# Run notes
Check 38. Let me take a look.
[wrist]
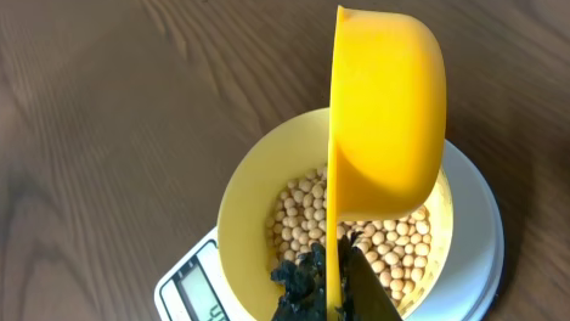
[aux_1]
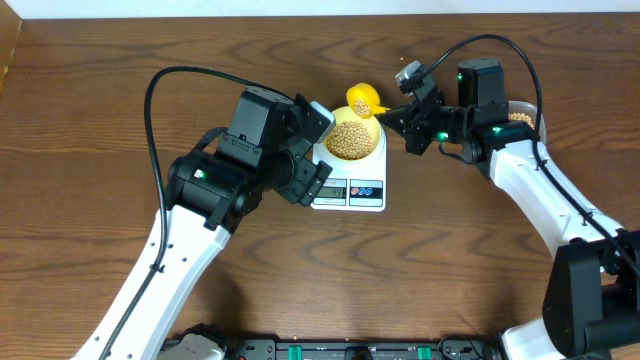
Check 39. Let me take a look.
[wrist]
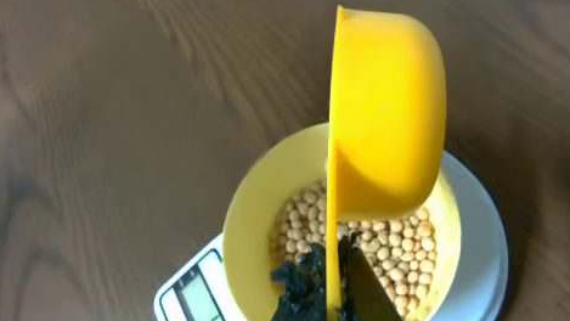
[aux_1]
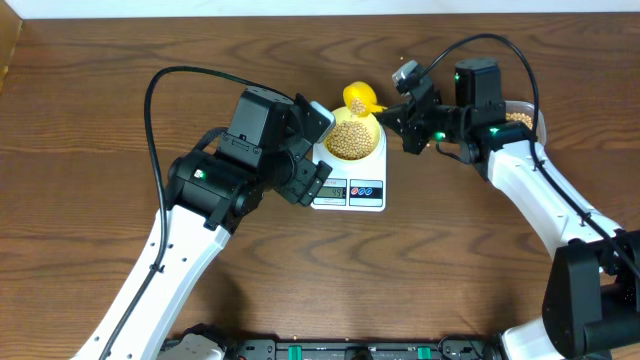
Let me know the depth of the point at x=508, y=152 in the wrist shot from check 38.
9.9 inches.
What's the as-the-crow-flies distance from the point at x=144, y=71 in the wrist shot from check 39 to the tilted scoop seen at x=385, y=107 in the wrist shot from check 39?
15.8 inches.
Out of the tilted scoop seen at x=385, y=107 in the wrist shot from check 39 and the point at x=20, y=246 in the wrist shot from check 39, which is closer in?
The tilted scoop seen at x=385, y=107 in the wrist shot from check 39.
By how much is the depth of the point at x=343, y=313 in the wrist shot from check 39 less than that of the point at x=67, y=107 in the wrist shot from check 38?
15.4 inches.
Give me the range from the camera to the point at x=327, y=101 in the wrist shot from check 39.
13.2 inches.
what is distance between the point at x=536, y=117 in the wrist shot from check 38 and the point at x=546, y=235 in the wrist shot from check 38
3.2 inches.
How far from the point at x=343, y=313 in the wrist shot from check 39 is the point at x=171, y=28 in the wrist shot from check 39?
18.0 inches.
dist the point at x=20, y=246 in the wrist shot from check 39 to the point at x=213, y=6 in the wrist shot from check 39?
12.2 inches.
